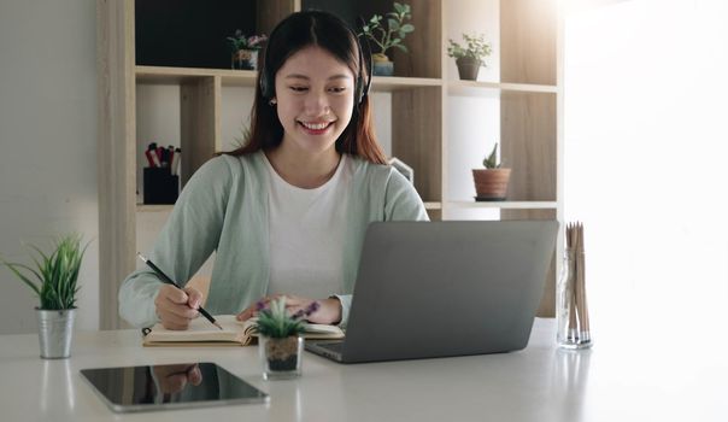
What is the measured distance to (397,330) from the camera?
1.63 metres

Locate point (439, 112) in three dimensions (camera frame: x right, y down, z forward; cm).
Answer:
(29, -37, 374)

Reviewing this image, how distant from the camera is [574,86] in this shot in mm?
4383

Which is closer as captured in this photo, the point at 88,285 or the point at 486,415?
the point at 486,415

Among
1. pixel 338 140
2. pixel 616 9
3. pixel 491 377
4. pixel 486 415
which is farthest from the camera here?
pixel 616 9

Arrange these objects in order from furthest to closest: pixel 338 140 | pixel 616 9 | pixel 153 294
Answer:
1. pixel 616 9
2. pixel 338 140
3. pixel 153 294

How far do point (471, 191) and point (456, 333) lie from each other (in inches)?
106

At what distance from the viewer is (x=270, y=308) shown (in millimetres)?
1500

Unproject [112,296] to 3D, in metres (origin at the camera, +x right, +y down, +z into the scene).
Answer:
(-0.86, 0.29, 3.36)

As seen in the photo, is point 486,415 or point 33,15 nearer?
point 486,415

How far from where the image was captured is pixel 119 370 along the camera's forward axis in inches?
59.5

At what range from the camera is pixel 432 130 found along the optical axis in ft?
12.5

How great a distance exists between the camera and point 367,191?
249 cm

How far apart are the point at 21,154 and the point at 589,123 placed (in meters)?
2.36

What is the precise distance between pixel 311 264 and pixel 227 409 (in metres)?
1.13

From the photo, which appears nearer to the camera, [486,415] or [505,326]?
[486,415]

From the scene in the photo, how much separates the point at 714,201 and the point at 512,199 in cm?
87

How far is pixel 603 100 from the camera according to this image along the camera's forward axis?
4230 millimetres

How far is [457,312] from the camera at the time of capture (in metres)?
1.68

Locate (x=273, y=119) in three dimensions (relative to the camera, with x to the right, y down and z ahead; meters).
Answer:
(-0.23, -0.23, 2.49)

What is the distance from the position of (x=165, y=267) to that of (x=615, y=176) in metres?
2.47

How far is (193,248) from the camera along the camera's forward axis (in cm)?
235

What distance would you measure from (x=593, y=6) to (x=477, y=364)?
111 inches
